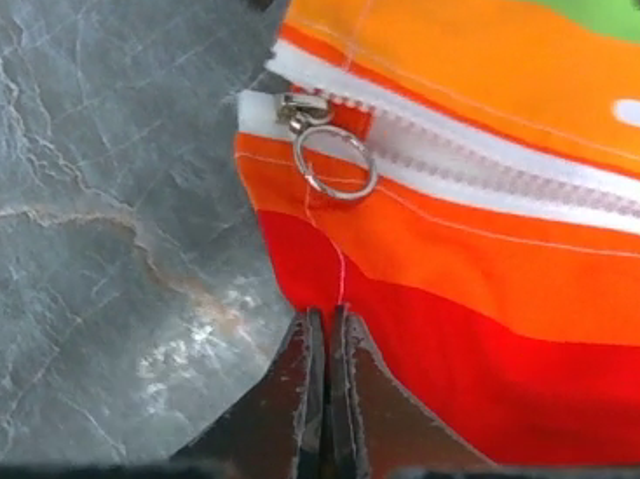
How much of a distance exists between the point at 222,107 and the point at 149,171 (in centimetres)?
2.5

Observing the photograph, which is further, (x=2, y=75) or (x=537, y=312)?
(x=2, y=75)

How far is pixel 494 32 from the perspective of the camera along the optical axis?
192 mm

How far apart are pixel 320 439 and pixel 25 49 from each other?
149 mm

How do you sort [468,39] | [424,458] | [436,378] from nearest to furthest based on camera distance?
[424,458] < [436,378] < [468,39]

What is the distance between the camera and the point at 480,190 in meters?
0.184

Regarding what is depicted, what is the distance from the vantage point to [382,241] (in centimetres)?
17.7

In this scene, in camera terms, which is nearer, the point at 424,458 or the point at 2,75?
the point at 424,458

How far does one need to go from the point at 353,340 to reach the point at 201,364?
0.206 feet

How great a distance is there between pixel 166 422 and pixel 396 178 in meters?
0.079

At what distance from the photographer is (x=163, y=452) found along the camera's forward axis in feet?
0.562

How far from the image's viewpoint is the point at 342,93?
18.4 centimetres

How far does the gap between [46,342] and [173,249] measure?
3.6 centimetres

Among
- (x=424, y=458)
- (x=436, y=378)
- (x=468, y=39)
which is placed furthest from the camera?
(x=468, y=39)

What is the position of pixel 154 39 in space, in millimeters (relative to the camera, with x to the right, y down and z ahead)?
(-43, -52, 196)

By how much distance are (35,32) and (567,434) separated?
164 millimetres

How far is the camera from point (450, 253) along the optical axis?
0.176 metres

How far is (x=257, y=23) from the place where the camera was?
0.199 meters

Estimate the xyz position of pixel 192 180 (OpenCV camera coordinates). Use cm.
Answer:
(-3.1, -1.5, 18.7)

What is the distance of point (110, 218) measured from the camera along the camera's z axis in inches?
7.25

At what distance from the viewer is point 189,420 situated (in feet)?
0.569

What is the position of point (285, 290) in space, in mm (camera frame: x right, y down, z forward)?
(-8, 12, 181)
